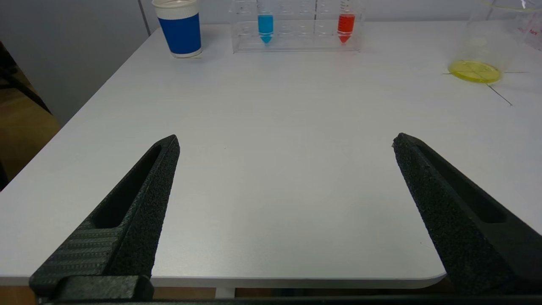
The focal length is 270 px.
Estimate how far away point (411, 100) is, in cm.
39.4
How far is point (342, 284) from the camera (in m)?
0.21
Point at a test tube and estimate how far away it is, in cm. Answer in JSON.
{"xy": [266, 24], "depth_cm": 50.6}
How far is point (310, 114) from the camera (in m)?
0.37
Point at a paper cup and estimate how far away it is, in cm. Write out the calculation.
Position in the image: (179, 24)
Edge pixels: (162, 29), (199, 26)
Size in the image = √((199 − 162)² + (29 − 26)²) = 37 px
True size ≈ 6.6 cm
Depth = focal length × true size ÷ size in the image = 270 × 6.6 ÷ 37 = 48.2 cm
